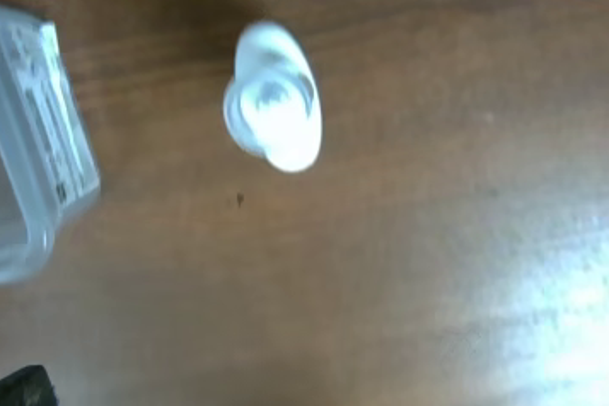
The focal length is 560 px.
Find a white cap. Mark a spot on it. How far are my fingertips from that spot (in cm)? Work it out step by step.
Where the fingertips would meet: at (319, 397), depth ~ 9.5 cm
White cap: at (270, 101), depth ~ 18.5 cm
Ahead = object depth - fingertip depth = 18.5 - 9.5 = 9.0 cm
Right of the fingertips ~ -1.7 cm
Down from the fingertips ~ -6.6 cm
Total distance = sqrt(ahead**2 + right**2 + down**2) = sqrt(9.0**2 + (-1.7)**2 + (-6.6)**2) = 11.3 cm
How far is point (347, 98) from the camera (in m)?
0.323
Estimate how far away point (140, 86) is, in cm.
32.0
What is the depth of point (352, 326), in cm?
35.7
